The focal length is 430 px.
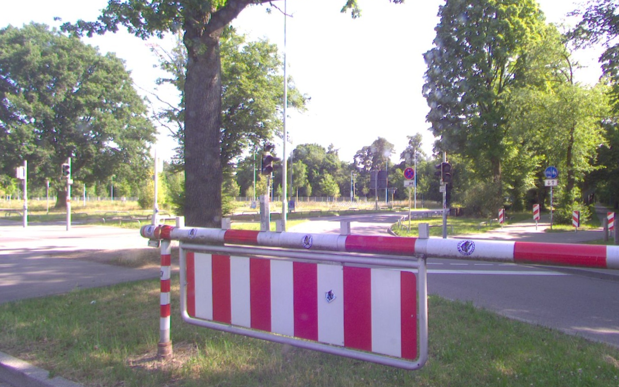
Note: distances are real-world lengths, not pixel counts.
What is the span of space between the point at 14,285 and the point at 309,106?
1047 inches

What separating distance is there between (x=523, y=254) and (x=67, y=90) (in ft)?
161

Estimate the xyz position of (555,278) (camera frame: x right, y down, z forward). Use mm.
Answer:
(5413, 1796, 9097)

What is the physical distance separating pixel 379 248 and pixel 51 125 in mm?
45876

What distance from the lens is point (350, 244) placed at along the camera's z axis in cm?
1582

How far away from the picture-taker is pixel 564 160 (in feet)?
77.6

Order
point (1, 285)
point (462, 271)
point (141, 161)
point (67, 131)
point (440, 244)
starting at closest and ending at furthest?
point (1, 285) < point (462, 271) < point (440, 244) < point (67, 131) < point (141, 161)

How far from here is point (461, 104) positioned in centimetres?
3265

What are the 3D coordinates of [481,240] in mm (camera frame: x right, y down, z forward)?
(7332, 1904, 17865)

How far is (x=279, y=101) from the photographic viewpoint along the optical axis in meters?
29.8

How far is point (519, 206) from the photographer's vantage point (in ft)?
158

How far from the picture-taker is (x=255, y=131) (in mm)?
31885

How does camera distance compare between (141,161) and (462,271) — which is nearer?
(462,271)

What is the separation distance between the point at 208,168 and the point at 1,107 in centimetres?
4415

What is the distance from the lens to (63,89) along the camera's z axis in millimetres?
46131

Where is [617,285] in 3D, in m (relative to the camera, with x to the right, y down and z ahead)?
(6.30, 1.81, 8.31)

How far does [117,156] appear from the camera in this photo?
49.5 meters

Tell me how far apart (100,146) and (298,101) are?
93.0ft

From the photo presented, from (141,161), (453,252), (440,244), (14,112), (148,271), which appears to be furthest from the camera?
(141,161)

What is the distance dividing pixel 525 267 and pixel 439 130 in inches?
1060

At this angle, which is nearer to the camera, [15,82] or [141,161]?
[15,82]

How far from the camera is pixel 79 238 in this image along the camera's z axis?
56.9 feet
